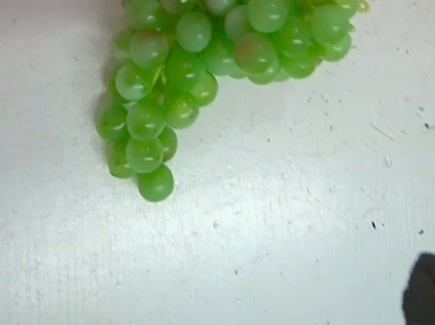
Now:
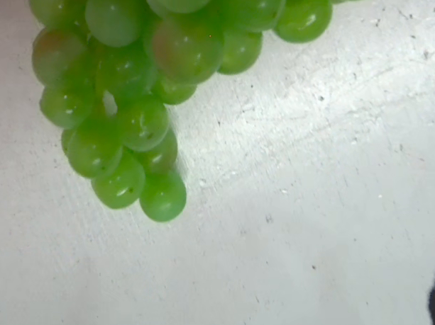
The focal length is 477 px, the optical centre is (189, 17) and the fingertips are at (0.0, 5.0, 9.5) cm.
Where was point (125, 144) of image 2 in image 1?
[168, 121]
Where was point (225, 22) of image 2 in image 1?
[278, 45]
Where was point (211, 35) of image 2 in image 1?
[272, 48]
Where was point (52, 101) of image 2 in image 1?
[127, 76]
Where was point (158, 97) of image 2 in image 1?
[193, 96]
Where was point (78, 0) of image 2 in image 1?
[173, 16]
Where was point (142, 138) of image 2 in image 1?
[181, 119]
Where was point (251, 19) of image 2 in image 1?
[289, 48]
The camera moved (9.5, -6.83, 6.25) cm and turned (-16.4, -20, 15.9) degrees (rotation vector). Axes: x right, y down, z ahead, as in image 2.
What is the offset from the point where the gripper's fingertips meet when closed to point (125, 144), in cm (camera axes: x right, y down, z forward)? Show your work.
Match in image 1: (168, 121)
Lens distortion: small
Corrected for the turn = (168, 121) rotated by (16.4, 20, -15.9) degrees = (348, -37)
Shift in x = 348 - 125 = 223 px
Pixels from centre = 348 - 189 = 159 px
Depth = (focal length * move right - pixels from centre * move ahead) / shift = (477 * 9.5 - 159 * 6.25) / 223 = (4531.5 - 993.75) / 223 = 3537.75 / 223 = 15.9 cm
Right of the camera ≈ -2.1 cm
Down from the camera ≈ 3.9 cm
Offset = (right, down, depth) - fingertips = (-2.1, 3.9, 15.9) - (0.0, 5.0, 9.5) = (-2.1, -1.1, 6.4) cm
Would the fingertips close on that exact spot? no
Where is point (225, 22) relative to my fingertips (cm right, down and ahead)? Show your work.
Match in image 1: (278, 45)
Lens distortion: small
Corrected for the turn = (278, 45) rotated by (16.4, 20, -15.9) degrees = (461, -156)
Shift in x = 461 - 225 = 236 px
Pixels from centre = 461 - 189 = 272 px
Depth = (focal length * move right - pixels from centre * move ahead) / shift = (477 * 9.5 - 272 * 6.25) / 236 = (4531.5 - 1700) / 236 = 2831.5 / 236 = 12.0 cm
Right of the camera = (x - centre x) * depth / focal length = (225 - 189) * 12.0 / 477 = 0.9 cm
Down from the camera = (y - centre y) * depth / focal length = (22 - 17) * 12.0 / 477 = 0.1 cm
Offset = (right, down, depth) - fingertips = (0.9, 0.1, 12.0) - (0.0, 5.0, 9.5) = (0.9, -4.9, 2.5) cm
Would the fingertips close on that exact spot? no
